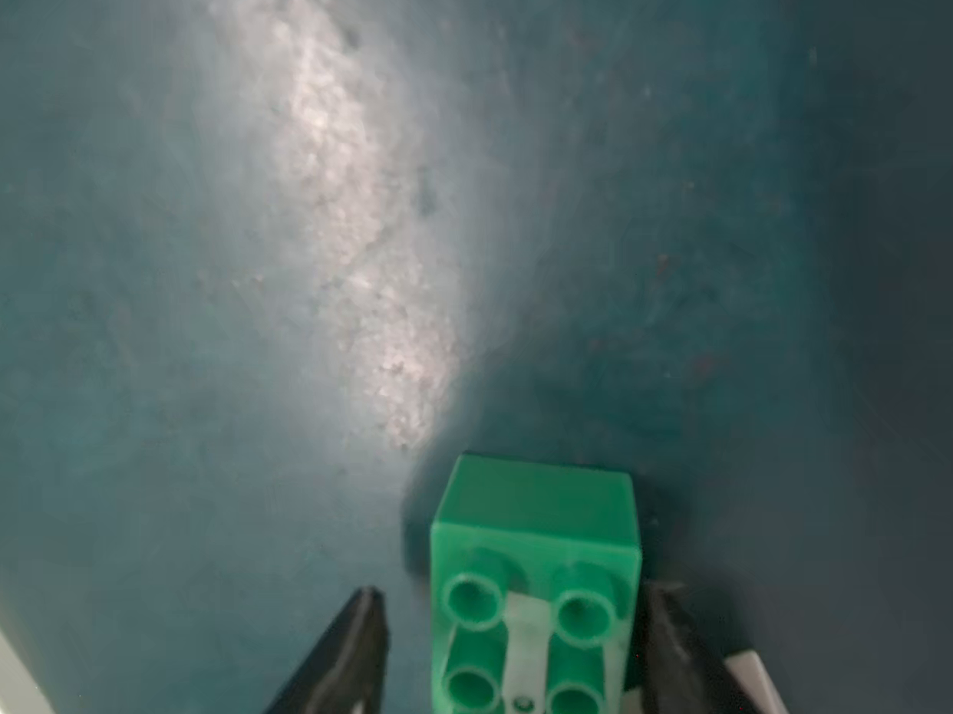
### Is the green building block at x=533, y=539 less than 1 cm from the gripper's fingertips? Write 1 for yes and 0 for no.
0

